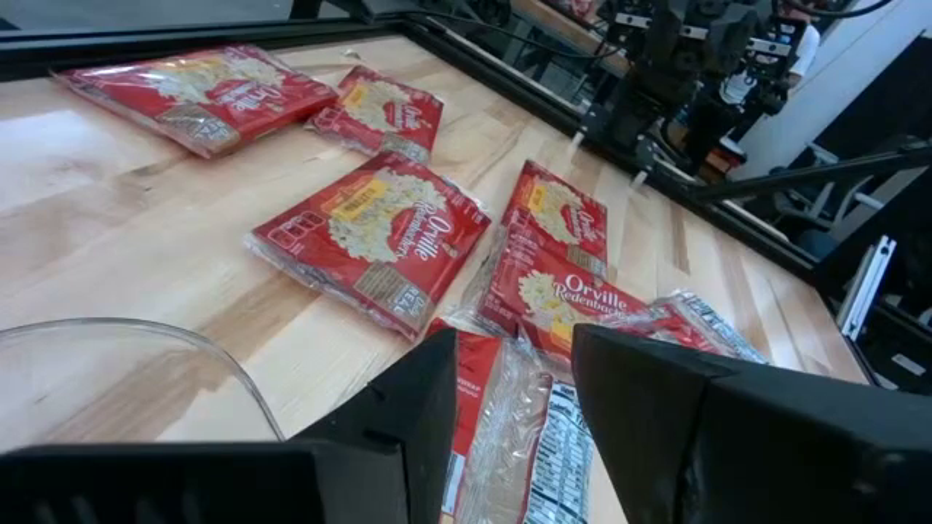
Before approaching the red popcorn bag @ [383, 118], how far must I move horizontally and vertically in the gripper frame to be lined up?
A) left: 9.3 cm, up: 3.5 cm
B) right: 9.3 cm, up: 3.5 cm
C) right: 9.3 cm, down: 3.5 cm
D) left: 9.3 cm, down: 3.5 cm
A
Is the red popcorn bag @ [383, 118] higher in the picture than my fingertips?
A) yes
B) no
A
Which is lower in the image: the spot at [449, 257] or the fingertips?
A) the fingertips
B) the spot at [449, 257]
A
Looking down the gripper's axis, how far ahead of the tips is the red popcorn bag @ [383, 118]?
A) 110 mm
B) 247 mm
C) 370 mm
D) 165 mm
C
